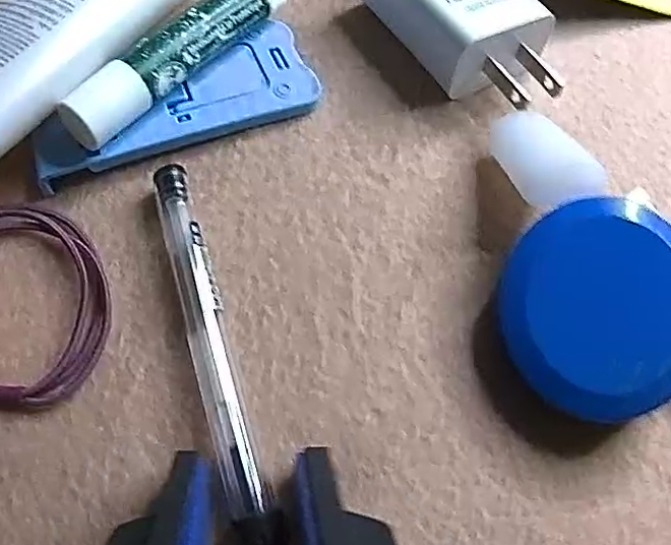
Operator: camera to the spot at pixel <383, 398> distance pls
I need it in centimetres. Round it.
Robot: Estimated at 13 cm.
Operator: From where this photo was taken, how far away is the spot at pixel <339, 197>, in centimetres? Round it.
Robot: That's 15 cm.
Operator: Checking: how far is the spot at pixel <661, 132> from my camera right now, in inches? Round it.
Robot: Somewhere near 7 in.
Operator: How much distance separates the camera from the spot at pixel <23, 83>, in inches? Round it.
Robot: About 5 in from the camera.
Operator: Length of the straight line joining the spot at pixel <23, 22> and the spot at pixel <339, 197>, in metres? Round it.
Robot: That's roughly 0.09 m.
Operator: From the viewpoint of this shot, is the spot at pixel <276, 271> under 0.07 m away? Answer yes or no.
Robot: No.
